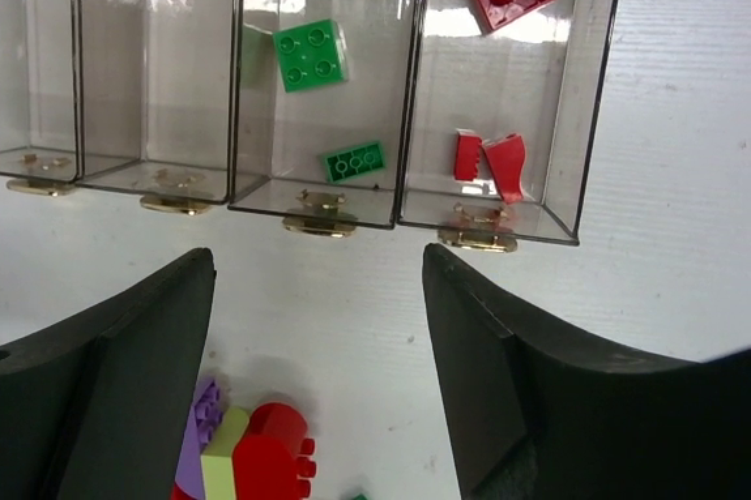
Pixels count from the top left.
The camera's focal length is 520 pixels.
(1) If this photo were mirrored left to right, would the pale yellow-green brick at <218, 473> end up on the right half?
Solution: Yes
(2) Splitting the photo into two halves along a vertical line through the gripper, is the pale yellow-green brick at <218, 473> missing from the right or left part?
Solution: Right
